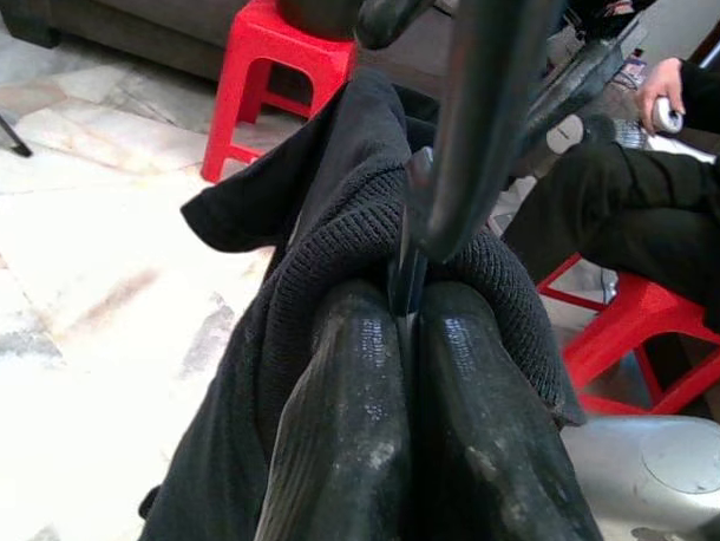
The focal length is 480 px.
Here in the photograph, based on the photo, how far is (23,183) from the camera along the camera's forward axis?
1.087 meters

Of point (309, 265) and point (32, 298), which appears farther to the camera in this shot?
point (32, 298)

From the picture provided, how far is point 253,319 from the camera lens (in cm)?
11.3

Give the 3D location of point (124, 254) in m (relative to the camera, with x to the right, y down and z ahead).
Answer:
(-0.511, -0.035, 1.040)

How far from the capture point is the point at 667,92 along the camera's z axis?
0.854 meters

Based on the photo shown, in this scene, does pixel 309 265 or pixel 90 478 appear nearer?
pixel 309 265

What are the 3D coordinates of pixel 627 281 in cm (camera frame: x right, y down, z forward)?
(52.3, 2.2, 92.8)

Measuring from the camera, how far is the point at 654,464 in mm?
288

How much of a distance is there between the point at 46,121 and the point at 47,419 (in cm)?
83.2

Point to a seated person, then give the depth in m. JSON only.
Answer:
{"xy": [641, 202], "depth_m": 0.863}

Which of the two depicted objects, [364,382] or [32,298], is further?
[32,298]

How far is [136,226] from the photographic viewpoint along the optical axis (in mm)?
1099

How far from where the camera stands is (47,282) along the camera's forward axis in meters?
0.948

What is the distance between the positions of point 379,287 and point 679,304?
3.213ft

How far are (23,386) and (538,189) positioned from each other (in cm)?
100.2

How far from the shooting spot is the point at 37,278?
947mm

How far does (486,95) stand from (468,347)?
0.107 feet

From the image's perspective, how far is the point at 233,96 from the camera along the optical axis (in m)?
1.132
